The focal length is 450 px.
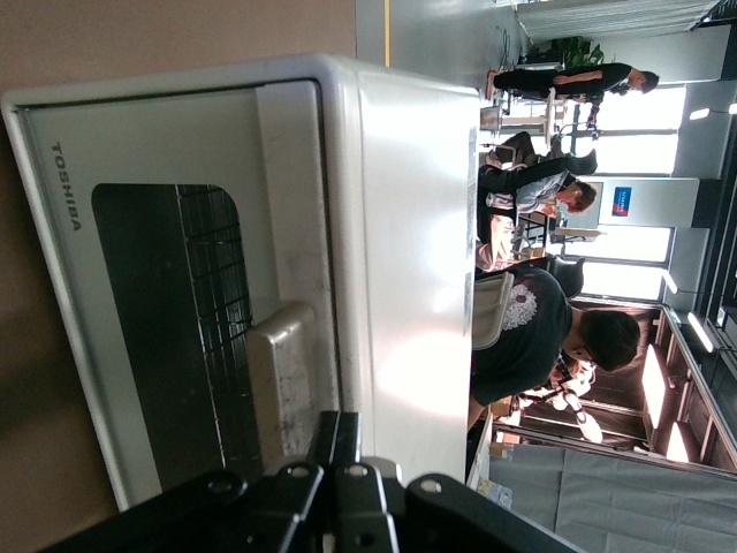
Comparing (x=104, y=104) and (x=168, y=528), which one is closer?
(x=168, y=528)

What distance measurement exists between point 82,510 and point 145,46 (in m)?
0.32

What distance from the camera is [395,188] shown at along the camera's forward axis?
182mm

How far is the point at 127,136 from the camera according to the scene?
0.18 metres

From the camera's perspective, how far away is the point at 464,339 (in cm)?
33.6

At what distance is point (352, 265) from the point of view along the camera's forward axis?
15.7cm

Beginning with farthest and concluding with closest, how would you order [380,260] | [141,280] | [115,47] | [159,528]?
[115,47] > [141,280] > [380,260] > [159,528]

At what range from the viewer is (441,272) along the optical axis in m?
0.26

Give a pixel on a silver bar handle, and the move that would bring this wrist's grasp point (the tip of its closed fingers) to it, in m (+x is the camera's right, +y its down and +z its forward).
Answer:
(282, 375), offset (-0.020, -0.021, -0.009)

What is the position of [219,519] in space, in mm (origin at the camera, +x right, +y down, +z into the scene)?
(-33, 51, 94)

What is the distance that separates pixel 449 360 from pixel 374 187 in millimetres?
170

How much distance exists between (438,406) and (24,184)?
25.9 centimetres

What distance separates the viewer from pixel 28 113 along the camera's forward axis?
0.21 meters

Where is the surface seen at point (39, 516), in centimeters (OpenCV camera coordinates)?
(-20.3, 14.5, 26.7)

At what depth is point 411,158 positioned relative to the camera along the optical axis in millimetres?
194

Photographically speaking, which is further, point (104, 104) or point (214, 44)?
point (214, 44)

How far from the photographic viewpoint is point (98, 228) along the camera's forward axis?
212mm

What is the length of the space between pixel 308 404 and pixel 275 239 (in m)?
0.06
